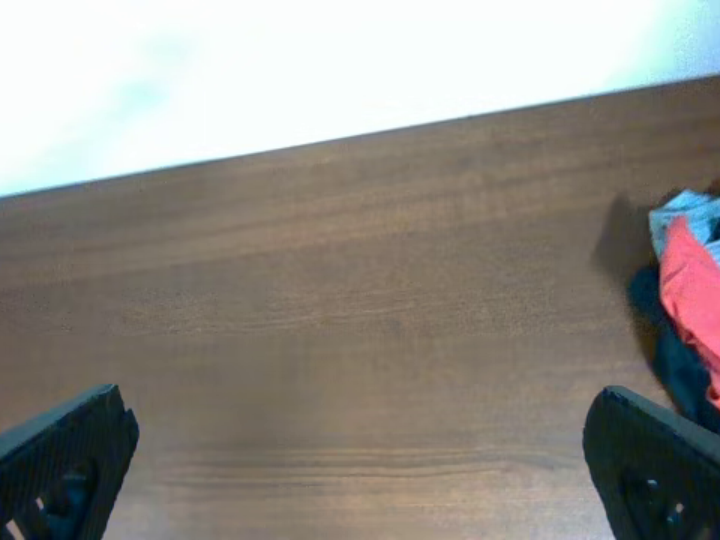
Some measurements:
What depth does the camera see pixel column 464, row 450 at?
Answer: roughly 49.7 centimeters
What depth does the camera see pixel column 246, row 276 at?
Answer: roughly 60.4 centimeters
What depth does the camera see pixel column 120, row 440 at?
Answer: roughly 9.2 centimeters
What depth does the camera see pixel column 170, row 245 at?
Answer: roughly 63.8 centimeters
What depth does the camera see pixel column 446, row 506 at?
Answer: roughly 48.4 centimeters
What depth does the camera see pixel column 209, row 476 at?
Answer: roughly 53.4 centimeters
